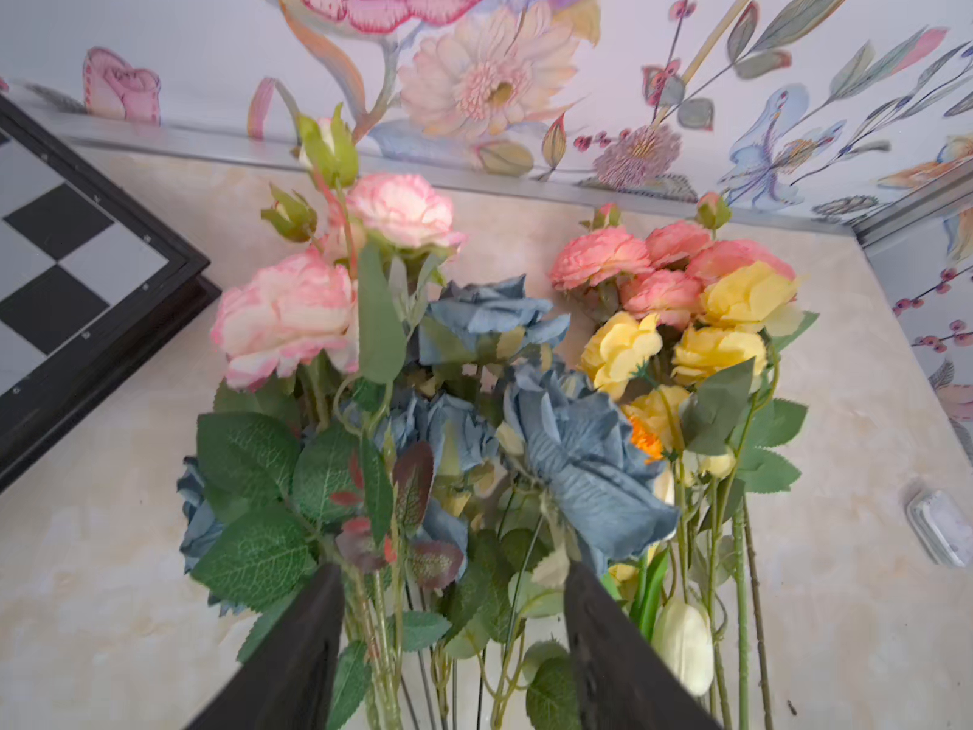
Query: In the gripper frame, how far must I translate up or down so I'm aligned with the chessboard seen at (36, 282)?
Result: up: 2.5cm
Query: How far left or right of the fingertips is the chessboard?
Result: left: 21.5cm
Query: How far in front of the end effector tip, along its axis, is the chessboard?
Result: 14.1cm
